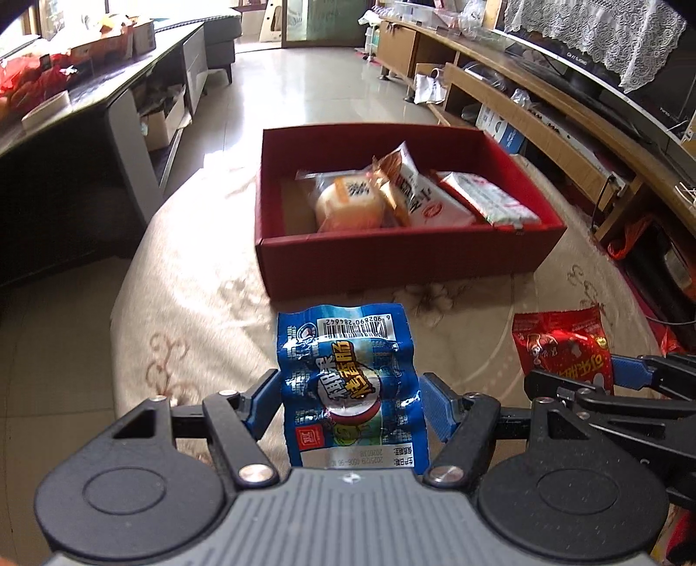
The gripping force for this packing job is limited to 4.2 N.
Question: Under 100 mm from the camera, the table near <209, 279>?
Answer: No.

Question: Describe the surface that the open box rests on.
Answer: It is a table covered with a beige cloth that has a floral pattern.

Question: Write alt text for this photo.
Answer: Robot grippers work over a cloth-covered table with packaged snacks and an open dark red box.

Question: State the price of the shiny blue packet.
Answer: Can't tell from the photo.

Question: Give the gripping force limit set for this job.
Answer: 4.2 N

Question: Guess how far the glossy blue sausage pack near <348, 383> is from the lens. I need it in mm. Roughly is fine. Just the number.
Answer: 140

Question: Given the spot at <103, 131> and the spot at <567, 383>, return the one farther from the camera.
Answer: spot at <103, 131>

